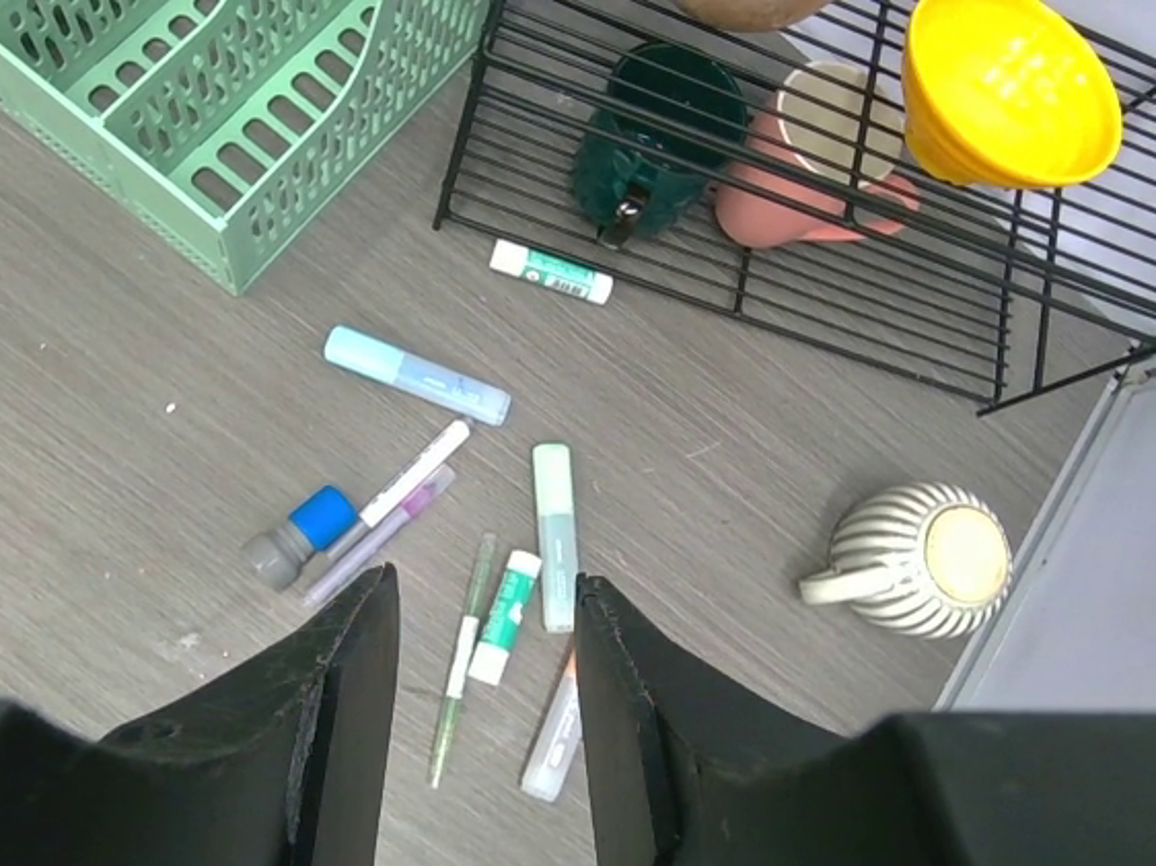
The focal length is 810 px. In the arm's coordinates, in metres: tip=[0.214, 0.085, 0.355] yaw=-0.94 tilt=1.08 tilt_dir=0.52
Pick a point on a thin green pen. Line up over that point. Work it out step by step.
Thin green pen: pixel (467, 632)
Spot straight below the gripper: (378, 633)
Error right in the picture ≈ 0.053 m
Error up in the picture ≈ 0.001 m
Picture right, in the arm's axes = (cos(yaw), sin(yaw)) = (cos(-0.94), sin(-0.94)) = (0.590, -0.808)
Picture up, in the arm's axes = (-sin(yaw), cos(yaw)) = (0.808, 0.590)
Move = error right × picture right + error up × picture up = 0.053 × (0.590, -0.808) + 0.001 × (0.808, 0.590) = (0.032, -0.042) m
New position = tip + move = (0.214, 0.085) + (0.032, -0.042) = (0.246, 0.043) m
Distance to move = √(0.032² + (-0.042)²) = 0.053 m
Lined up to begin with (within 0.02 m)? 0.053 ≥ 0.02, so no
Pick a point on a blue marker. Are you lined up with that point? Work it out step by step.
Blue marker: pixel (354, 350)
Spot straight below the gripper: (378, 633)
Error right in the picture ≈ -0.023 m
Error up in the picture ≈ 0.168 m
Picture right, in the arm's axes = (cos(yaw), sin(yaw)) = (cos(-0.94), sin(-0.94)) = (0.590, -0.808)
Picture up, in the arm's axes = (-sin(yaw), cos(yaw)) = (0.808, 0.590)
Move = error right × picture right + error up × picture up = -0.023 × (0.590, -0.808) + 0.168 × (0.808, 0.590) = (0.122, 0.118) m
New position = tip + move = (0.214, 0.085) + (0.122, 0.118) = (0.336, 0.203) m
Distance to move = √(0.122² + 0.118²) = 0.170 m
Lined up (within 0.02 m)? 0.170 ≥ 0.02, so no
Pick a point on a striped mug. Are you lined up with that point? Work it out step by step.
Striped mug: pixel (920, 554)
Spot straight below the gripper: (378, 633)
Error right in the picture ≈ 0.316 m
Error up in the picture ≈ 0.048 m
Picture right, in the arm's axes = (cos(yaw), sin(yaw)) = (cos(-0.94), sin(-0.94)) = (0.590, -0.808)
Picture up, in the arm's axes = (-sin(yaw), cos(yaw)) = (0.808, 0.590)
Move = error right × picture right + error up × picture up = 0.316 × (0.590, -0.808) + 0.048 × (0.808, 0.590) = (0.225, -0.227) m
New position = tip + move = (0.214, 0.085) + (0.225, -0.227) = (0.439, -0.142) m
Distance to move = √(0.225² + (-0.227)²) = 0.320 m
Lined up (within 0.02 m)? 0.320 ≥ 0.02, so no
